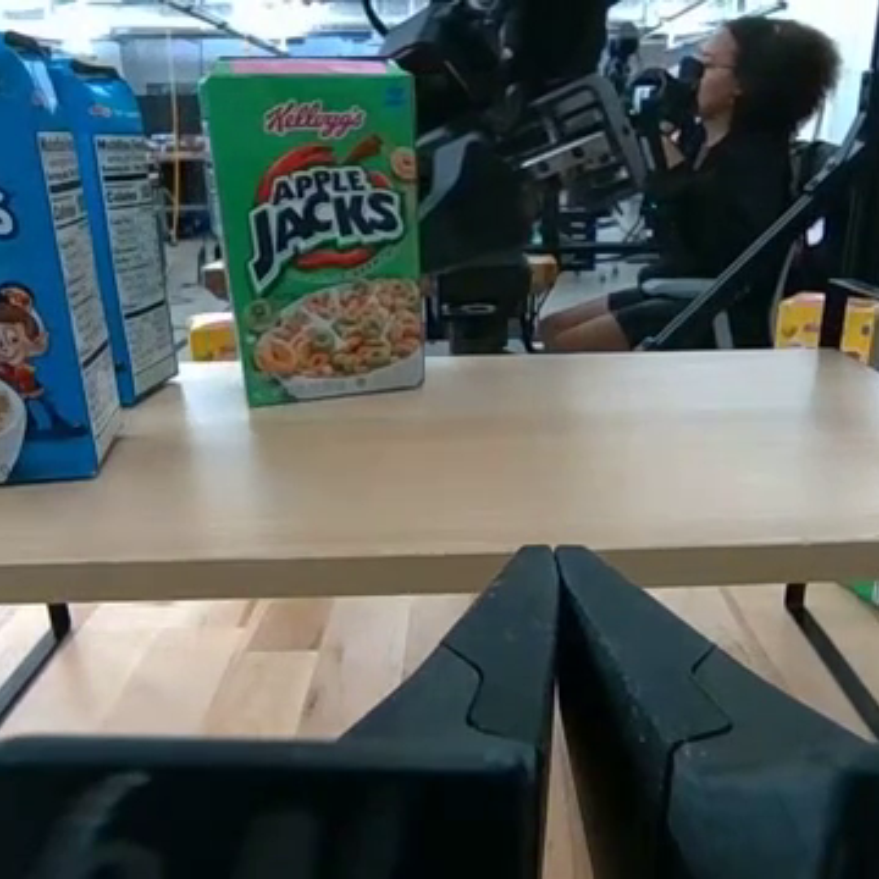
Relative to the camera, the yellow box at (802, 308) sits at a depth of 24.9 inches.
The breadth of the green box at (306, 118) is about 2.7 inches.
The green box at (306, 118) sits 10.8 inches from the camera.
Based on the photo, the length of the green box at (306, 118) is estimated at 4.7 inches.
